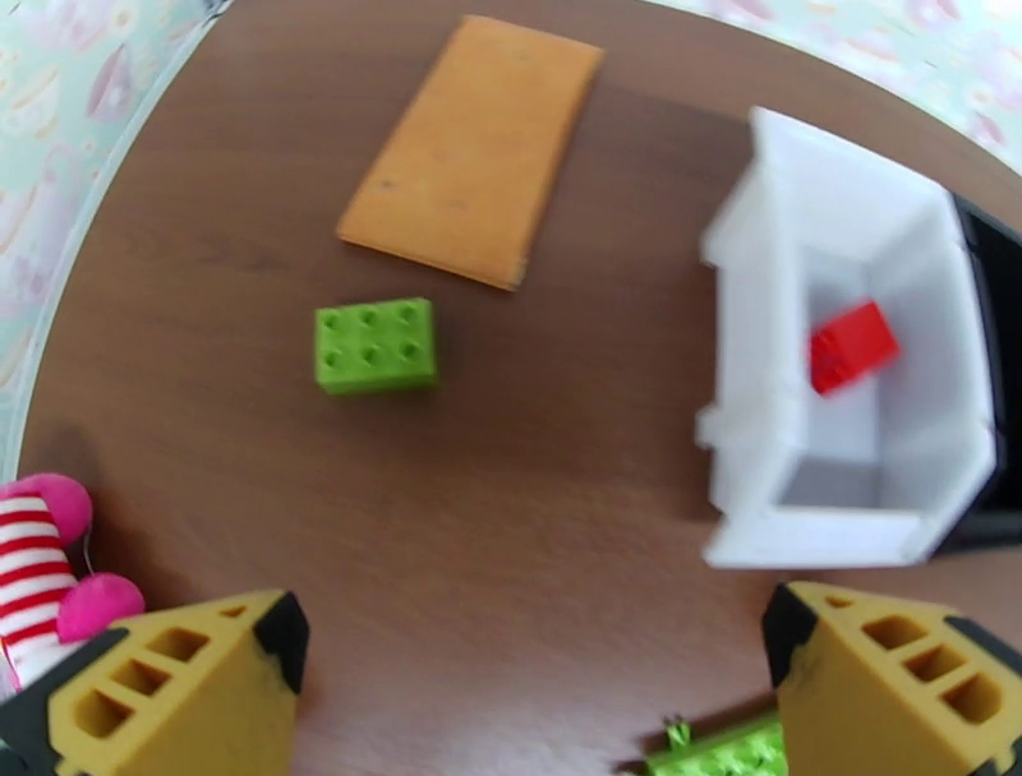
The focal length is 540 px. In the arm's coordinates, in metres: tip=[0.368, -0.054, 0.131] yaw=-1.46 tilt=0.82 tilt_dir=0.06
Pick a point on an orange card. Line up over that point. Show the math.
Orange card: at (472, 151)
Spot straight below the gripper: (511, 591)
Error right in the image ~ -0.021 m
Error up in the image ~ 0.199 m
Image right, in the arm's axes = (cos(yaw), sin(yaw)) = (cos(-1.46), sin(-1.46)) = (0.111, -0.994)
Image up, in the arm's axes = (-sin(yaw), cos(yaw)) = (0.994, 0.111)
Move = error right * image right + error up * image up = -0.021 * (0.111, -0.994) + 0.199 * (0.994, 0.111) = (0.195, 0.043) m
Goal = tip + move = (0.368, -0.054) + (0.195, 0.043) = (0.563, -0.011) m
Distance to move = sqrt(0.195**2 + 0.043**2) = 0.200 m
Already lined up (within 0.02 m)? 0.200 >= 0.02, so no
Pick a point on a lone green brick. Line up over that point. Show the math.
Lone green brick: at (376, 346)
Spot straight below the gripper: (511, 591)
Error right in the image ~ -0.055 m
Error up in the image ~ 0.095 m
Image right, in the arm's axes = (cos(yaw), sin(yaw)) = (cos(-1.46), sin(-1.46)) = (0.111, -0.994)
Image up, in the arm's axes = (-sin(yaw), cos(yaw)) = (0.994, 0.111)
Move = error right * image right + error up * image up = -0.055 * (0.111, -0.994) + 0.095 * (0.994, 0.111) = (0.088, 0.065) m
Goal = tip + move = (0.368, -0.054) + (0.088, 0.065) = (0.456, 0.011) m
Distance to move = sqrt(0.088**2 + 0.065**2) = 0.109 m
Already lined up (within 0.02 m)? 0.109 >= 0.02, so no
